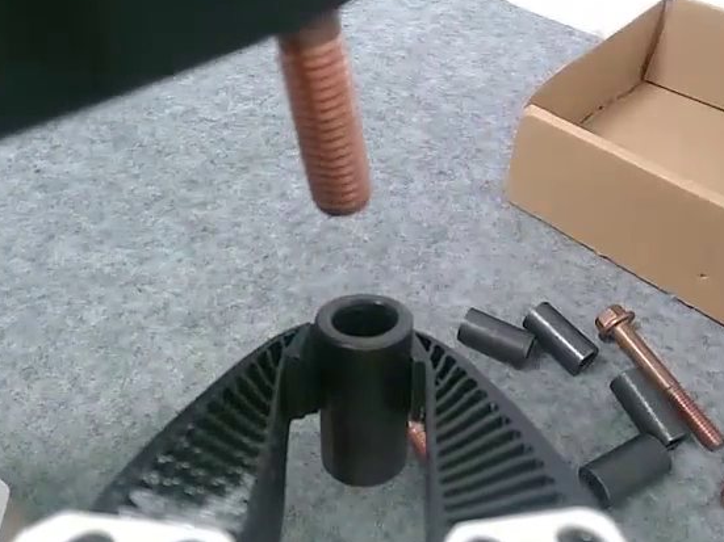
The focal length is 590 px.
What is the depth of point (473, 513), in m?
0.081
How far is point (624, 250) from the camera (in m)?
0.320
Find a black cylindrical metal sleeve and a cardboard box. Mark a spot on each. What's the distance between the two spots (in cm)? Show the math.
Black cylindrical metal sleeve: at (656, 419), depth ≈ 25.4 cm
Cardboard box: at (660, 151), depth ≈ 39.4 cm
Offset in the image plane ≈ 15.1 cm
Depth offset = 39.4 - 25.4 = 14.0 cm
Straight-line distance = √(offset in the image plane² + depth offset²) = √(15.1² + 14.0²) = 20.6 cm
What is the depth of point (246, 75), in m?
0.448
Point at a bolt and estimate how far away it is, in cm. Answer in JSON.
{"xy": [615, 320], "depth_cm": 28.7}
